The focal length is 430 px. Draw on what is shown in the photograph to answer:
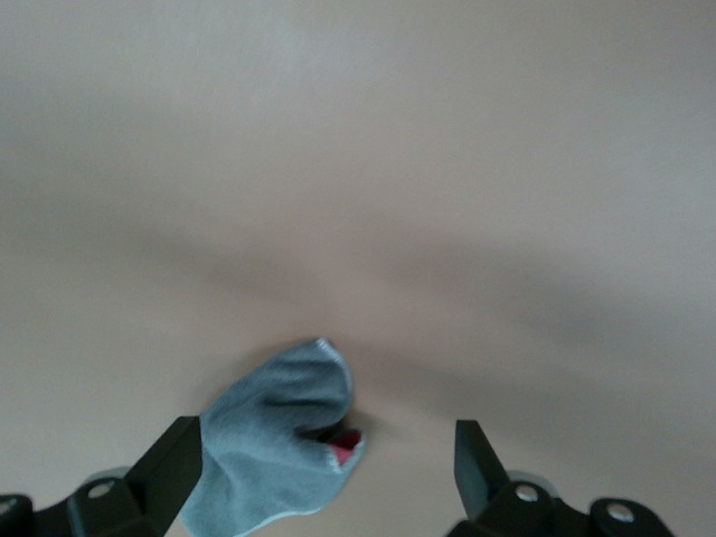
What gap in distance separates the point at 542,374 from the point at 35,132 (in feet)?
1.326

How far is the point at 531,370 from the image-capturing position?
31.5 centimetres

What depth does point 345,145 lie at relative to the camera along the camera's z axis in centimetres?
28.6

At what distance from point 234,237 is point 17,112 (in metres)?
0.176

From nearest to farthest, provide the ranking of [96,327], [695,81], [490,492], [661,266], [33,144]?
1. [490,492]
2. [695,81]
3. [661,266]
4. [33,144]
5. [96,327]

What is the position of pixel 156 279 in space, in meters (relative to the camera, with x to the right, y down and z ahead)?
(-0.155, 0.007, 0.326)

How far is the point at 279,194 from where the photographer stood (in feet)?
0.982

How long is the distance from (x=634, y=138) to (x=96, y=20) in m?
0.353

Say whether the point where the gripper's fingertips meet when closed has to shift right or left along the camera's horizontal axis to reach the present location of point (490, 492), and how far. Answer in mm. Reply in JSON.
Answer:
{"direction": "right", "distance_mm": 45}

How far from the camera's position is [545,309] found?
11.89 inches

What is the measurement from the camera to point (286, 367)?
0.314 m

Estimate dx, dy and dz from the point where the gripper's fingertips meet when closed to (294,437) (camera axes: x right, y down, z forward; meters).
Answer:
(-0.031, 0.047, 0.110)

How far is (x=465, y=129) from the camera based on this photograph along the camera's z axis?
276 millimetres

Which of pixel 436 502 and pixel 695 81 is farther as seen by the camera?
pixel 436 502

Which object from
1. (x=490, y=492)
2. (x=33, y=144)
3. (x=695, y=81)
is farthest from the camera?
(x=33, y=144)

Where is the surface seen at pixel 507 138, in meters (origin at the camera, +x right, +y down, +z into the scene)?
(0.093, -0.084, 0.274)

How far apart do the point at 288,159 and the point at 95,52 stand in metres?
0.147

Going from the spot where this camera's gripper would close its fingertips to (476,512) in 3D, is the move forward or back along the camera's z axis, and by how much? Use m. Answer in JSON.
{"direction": "back", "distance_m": 0.045}

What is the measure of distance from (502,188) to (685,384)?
19.5 cm

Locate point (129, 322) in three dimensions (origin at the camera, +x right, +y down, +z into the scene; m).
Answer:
(-0.183, 0.041, 0.339)

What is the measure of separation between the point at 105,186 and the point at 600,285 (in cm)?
35.6

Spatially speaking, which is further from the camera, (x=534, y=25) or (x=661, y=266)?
(x=661, y=266)

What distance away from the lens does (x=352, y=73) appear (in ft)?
0.897

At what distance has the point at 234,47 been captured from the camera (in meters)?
0.277

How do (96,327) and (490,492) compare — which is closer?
(490,492)

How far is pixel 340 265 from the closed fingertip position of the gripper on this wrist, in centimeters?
15.8

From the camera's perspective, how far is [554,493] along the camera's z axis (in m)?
0.340
